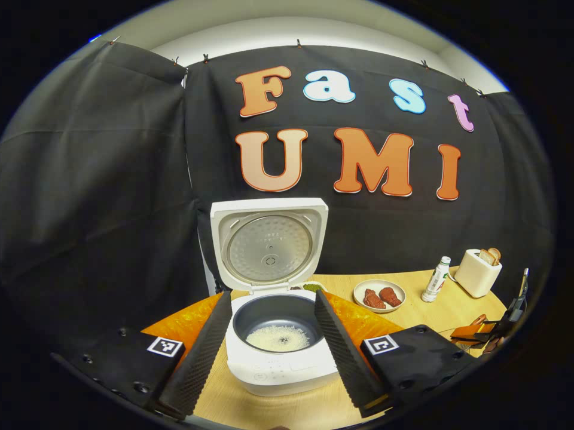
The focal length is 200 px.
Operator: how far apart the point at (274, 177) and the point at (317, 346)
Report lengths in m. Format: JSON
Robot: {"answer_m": 0.773}
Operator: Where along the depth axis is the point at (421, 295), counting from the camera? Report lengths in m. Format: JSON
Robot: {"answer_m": 0.555}
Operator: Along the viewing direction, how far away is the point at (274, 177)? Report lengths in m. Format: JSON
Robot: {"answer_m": 0.870}
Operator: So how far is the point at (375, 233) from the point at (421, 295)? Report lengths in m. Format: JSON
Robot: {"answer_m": 0.392}
